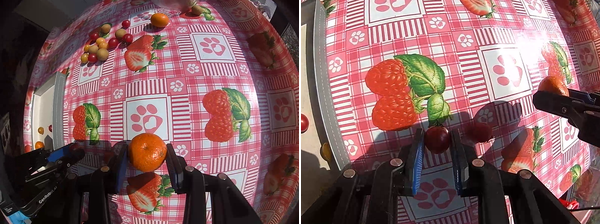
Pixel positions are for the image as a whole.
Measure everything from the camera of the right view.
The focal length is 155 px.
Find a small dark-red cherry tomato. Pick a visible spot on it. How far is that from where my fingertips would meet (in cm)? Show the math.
Where the fingertips would meet: at (437, 133), depth ≈ 13.1 cm
Small dark-red cherry tomato: at (437, 139), depth ≈ 11.1 cm
Ahead = object depth - fingertip depth = 11.1 - 13.1 = -2.0 cm
Right of the fingertips ≈ 0.0 cm
Down from the fingertips ≈ -0.1 cm
Total distance = sqrt(ahead^2 + right^2 + down^2) = sqrt((-2.0)^2 + 0.0^2 + (-0.1)^2) = 2.0 cm
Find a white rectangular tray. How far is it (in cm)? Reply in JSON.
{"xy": [318, 62], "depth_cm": 12.3}
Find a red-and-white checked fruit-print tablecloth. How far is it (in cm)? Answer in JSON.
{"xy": [443, 32], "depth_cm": 17.7}
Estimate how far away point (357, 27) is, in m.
0.159
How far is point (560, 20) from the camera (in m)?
0.233
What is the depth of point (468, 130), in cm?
16.7
